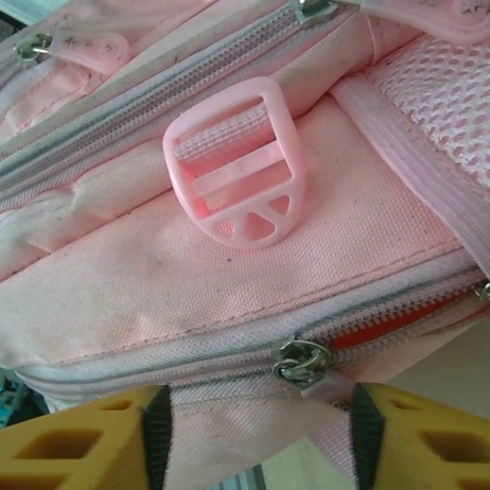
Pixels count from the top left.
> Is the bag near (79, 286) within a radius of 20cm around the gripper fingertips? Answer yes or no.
yes
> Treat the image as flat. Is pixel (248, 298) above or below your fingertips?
above
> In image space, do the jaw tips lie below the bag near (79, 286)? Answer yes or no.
yes
